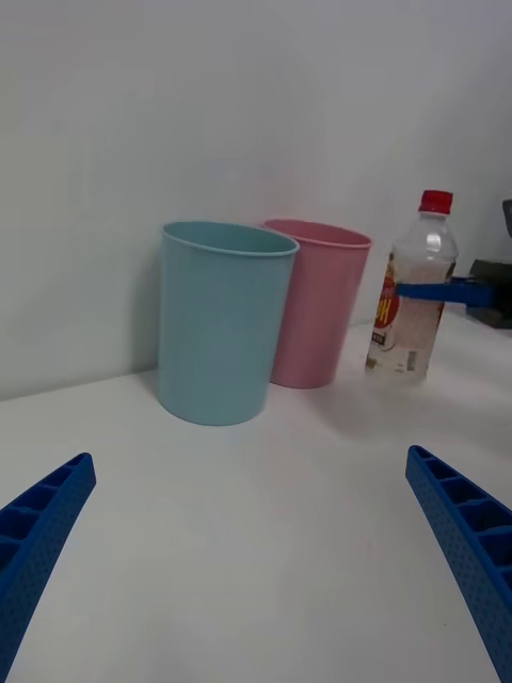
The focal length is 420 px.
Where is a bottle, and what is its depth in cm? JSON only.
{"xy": [402, 337], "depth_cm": 55.0}
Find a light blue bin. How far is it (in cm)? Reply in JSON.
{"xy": [223, 304], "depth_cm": 42.7}
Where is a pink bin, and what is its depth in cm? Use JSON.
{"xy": [328, 271], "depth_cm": 51.9}
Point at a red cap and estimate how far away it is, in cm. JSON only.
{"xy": [431, 200], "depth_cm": 49.9}
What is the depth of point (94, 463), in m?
0.40
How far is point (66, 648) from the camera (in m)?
0.25
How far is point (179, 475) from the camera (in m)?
0.40
